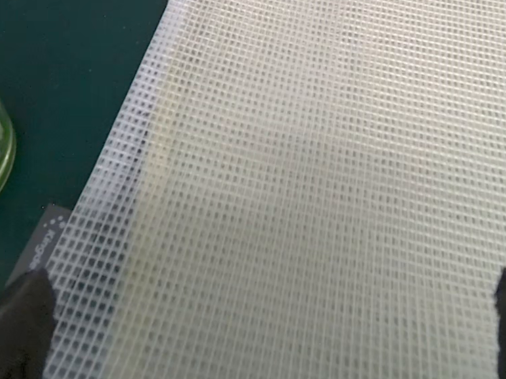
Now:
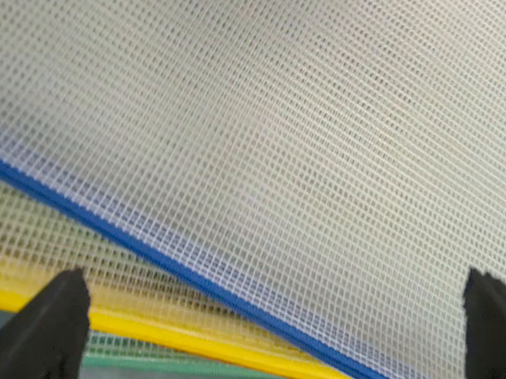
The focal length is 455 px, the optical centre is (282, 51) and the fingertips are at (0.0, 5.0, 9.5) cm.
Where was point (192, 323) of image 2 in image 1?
out of view
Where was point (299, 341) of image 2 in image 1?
out of view
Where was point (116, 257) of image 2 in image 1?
out of view
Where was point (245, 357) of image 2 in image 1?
out of view
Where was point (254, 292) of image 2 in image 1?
out of view
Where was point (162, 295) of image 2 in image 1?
out of view
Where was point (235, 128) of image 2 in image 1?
[430, 313]
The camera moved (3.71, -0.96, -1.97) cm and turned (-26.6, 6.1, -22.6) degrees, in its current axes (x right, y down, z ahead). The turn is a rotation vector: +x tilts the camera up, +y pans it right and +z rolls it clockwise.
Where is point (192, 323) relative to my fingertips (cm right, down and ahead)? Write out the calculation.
Match in image 1: out of view, so can't triangulate
Depth ~ 16.4 cm
Right of the camera ~ -3.2 cm
Down from the camera ~ 9.2 cm
From the fingertips = (right, down, depth) - fingertips = (-3.2, 9.2, 16.4) - (0.0, 5.0, 9.5) = (-3.2, 4.2, 6.9) cm
Between the fingers? no
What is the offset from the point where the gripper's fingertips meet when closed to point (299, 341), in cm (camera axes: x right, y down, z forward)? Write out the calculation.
Match in image 1: out of view, so can't triangulate
Depth ~ 17.2 cm
Right of the camera ~ 0.6 cm
Down from the camera ~ 10.3 cm
From the fingertips = (right, down, depth) - fingertips = (0.6, 10.3, 17.2) - (0.0, 5.0, 9.5) = (0.6, 5.3, 7.7) cm
Between the fingers? no
